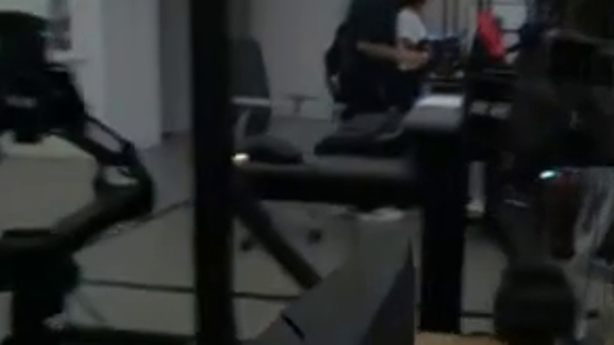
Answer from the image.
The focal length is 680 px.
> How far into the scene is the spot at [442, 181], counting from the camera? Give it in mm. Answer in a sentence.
From where the picture was taken, the spot at [442, 181] is about 1097mm away.
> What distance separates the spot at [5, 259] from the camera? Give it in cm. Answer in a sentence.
Looking through the camera, the spot at [5, 259] is about 91cm away.
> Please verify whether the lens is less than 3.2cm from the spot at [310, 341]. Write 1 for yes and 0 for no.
0
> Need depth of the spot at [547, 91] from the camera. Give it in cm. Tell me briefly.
The spot at [547, 91] is at a depth of 56cm.
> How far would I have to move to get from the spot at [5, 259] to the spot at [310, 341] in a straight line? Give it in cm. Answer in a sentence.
The real-world distance between the spot at [5, 259] and the spot at [310, 341] is approximately 92cm.
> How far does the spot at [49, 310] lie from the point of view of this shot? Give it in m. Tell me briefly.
The spot at [49, 310] lies at roughly 0.94m from the camera.
